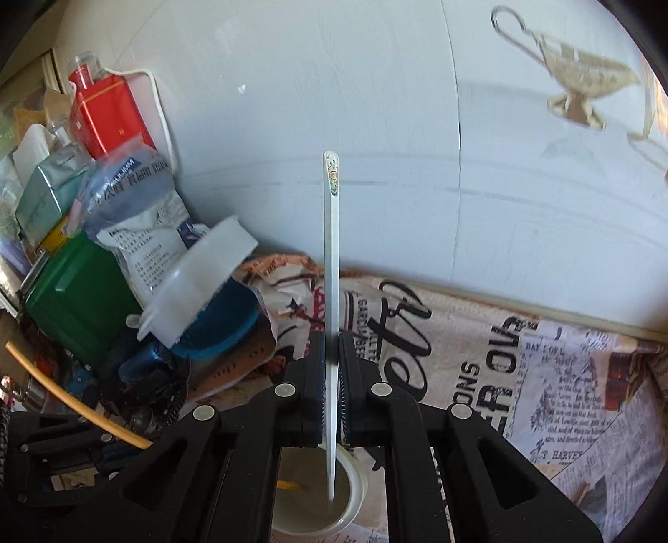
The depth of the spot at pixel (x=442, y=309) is 9.9 in.
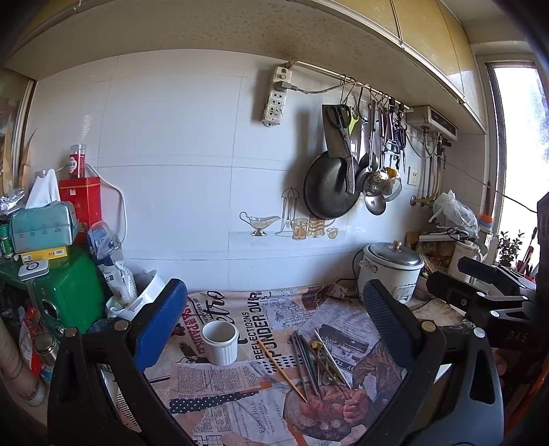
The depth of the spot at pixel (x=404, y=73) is 18.1 in.
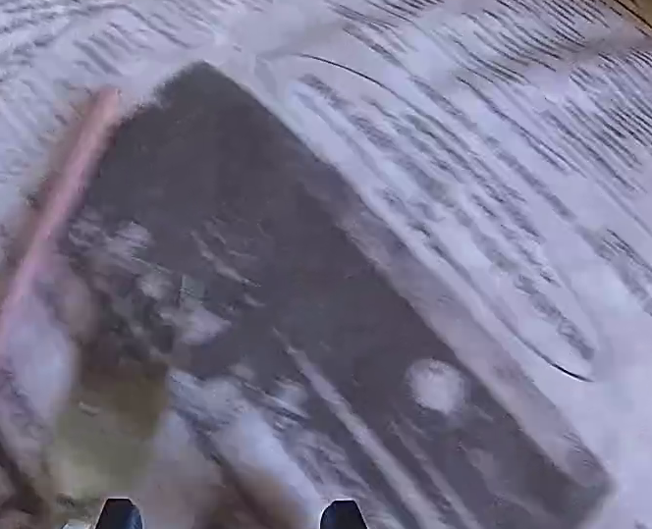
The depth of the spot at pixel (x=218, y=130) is 6.9 in.
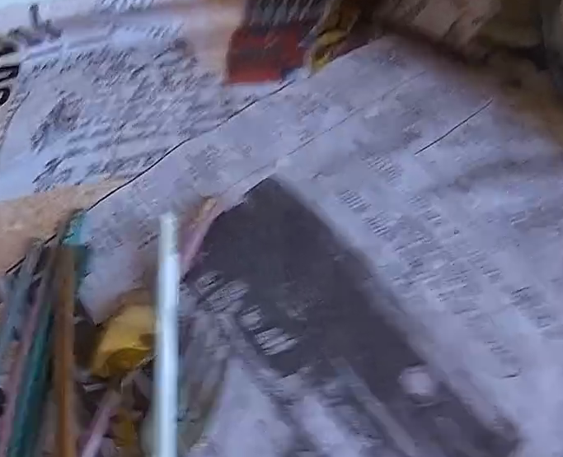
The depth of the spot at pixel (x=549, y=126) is 11.6 in.
